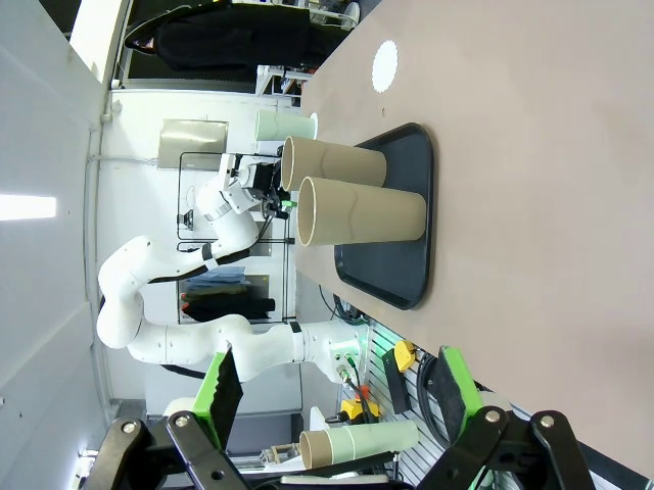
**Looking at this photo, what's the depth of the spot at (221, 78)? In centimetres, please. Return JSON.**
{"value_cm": 424.9}

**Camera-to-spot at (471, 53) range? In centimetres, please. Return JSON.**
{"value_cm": 37.4}

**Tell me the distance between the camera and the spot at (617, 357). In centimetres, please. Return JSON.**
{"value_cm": 21.7}

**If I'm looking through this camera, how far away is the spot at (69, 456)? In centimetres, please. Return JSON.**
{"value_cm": 253.5}

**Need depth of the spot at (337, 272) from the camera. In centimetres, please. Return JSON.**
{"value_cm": 75.4}

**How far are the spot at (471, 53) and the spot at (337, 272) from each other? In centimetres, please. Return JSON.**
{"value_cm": 49.2}

